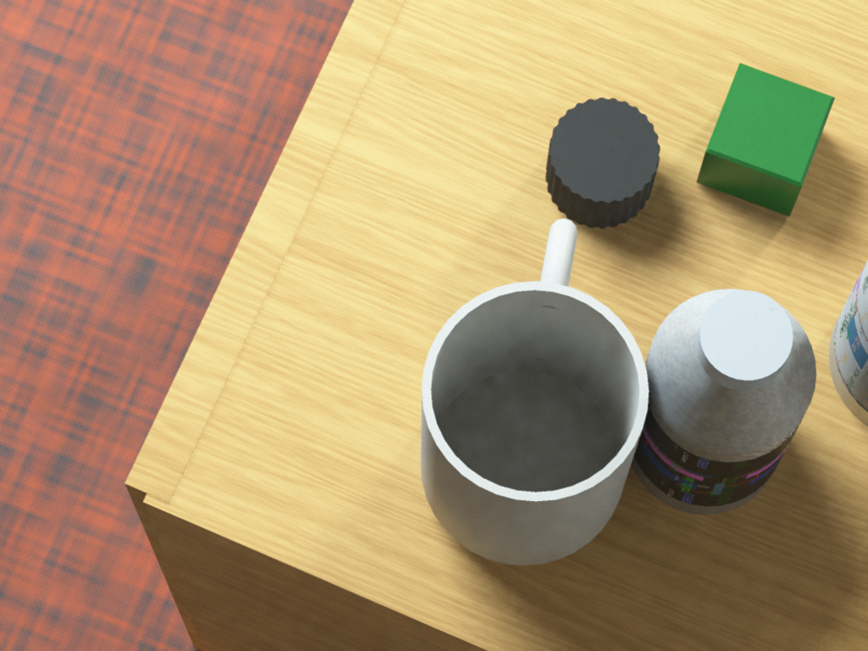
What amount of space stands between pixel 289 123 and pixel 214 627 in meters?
0.309

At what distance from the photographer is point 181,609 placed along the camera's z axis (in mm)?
1316

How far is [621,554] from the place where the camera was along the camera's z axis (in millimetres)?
1066

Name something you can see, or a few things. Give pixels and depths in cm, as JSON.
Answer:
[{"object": "cap", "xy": [602, 163], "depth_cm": 107.4}, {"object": "mug", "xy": [531, 415], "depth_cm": 107.6}]

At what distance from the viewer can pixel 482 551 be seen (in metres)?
1.056

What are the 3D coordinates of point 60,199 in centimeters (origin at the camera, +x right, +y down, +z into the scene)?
(-18.9, -6.4, 148.2)

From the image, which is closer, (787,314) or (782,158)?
(787,314)

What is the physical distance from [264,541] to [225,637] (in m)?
0.255

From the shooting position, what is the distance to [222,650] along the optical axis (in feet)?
4.457

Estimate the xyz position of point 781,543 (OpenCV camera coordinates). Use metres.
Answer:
(0.127, 0.080, 1.068)

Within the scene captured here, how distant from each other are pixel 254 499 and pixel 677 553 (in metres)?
0.156

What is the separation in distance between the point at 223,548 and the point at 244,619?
152mm

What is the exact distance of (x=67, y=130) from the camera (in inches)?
58.75

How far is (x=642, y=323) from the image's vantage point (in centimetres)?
109.0

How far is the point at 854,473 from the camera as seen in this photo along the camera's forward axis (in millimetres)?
1075

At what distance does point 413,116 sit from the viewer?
43.76 inches

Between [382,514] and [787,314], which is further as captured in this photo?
[382,514]

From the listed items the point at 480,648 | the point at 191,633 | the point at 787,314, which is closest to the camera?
the point at 787,314
